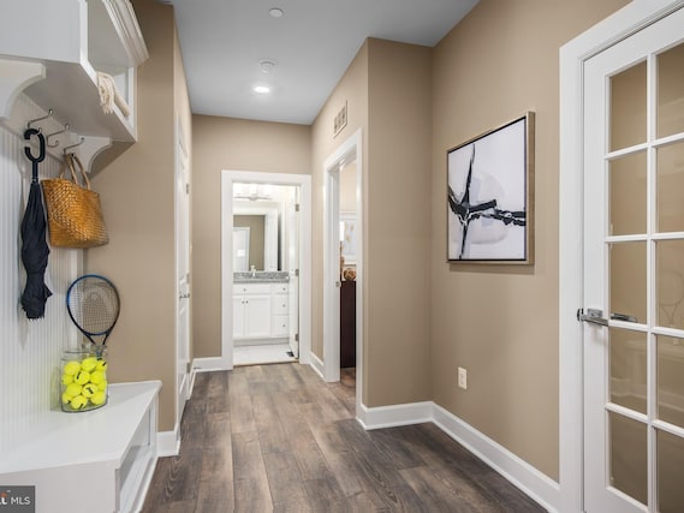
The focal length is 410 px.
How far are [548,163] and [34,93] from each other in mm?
2146

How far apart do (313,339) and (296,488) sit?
2.33 meters

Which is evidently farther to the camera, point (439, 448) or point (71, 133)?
point (439, 448)

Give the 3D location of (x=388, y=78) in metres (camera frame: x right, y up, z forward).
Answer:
(0.31, 1.19, 2.74)

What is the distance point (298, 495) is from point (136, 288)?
1.36 meters

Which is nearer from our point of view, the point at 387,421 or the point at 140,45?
the point at 140,45

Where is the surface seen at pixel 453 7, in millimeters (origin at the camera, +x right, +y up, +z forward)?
(651, 1451, 2408)

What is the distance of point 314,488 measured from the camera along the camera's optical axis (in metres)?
1.98

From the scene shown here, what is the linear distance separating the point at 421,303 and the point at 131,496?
1.93 metres

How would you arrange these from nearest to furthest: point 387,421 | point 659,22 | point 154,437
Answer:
point 659,22, point 154,437, point 387,421

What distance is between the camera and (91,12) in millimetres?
1739

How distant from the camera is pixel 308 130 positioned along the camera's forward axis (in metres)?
4.37

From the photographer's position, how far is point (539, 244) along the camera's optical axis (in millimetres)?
1922

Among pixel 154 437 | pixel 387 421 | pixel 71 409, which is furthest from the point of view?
pixel 387 421

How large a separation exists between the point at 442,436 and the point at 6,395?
2.23m

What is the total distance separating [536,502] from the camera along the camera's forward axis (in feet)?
6.17

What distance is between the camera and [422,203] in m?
2.81

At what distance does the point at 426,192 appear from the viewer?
2.82 metres

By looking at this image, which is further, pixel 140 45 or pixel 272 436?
pixel 272 436

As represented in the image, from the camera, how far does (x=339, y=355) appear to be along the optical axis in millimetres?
3777

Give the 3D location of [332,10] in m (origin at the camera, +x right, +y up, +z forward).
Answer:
(-0.06, 1.44, 2.41)

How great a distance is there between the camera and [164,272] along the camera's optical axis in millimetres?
2297

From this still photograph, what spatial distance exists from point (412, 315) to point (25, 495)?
214 centimetres
